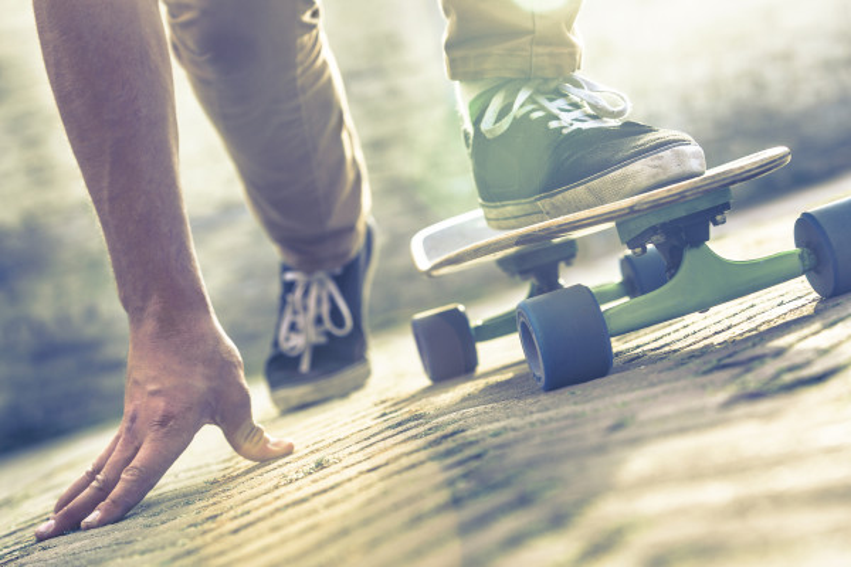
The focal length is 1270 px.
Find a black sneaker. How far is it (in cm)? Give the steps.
Position in the image: (568, 152)
Endpoints: (468, 146), (701, 152)
Apparent size = sqrt((701 - 468)^2 + (152 - 146)^2) = 233 px
Physical size: about 18.5 cm
Distance = focal length * physical size / apparent size = 1270 * 18.5 / 233 = 100.8 cm
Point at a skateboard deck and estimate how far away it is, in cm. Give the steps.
Position in the image: (497, 244)
Endpoints: (414, 258), (789, 159)
Apparent size = sqrt((789 - 414)^2 + (258 - 159)^2) = 388 px
Physical size: about 30.3 cm
Distance = focal length * physical size / apparent size = 1270 * 30.3 / 388 = 99.2 cm
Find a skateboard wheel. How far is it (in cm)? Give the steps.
Position in the image: (565, 338)
Endpoints: (549, 294), (579, 383)
Apparent size = sqrt((579 - 549)^2 + (383 - 294)^2) = 94 px
Physical size: about 6.9 cm
Distance = focal length * physical size / apparent size = 1270 * 6.9 / 94 = 93.2 cm
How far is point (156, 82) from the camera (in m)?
0.954
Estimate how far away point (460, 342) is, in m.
1.247
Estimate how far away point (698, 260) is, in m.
0.962
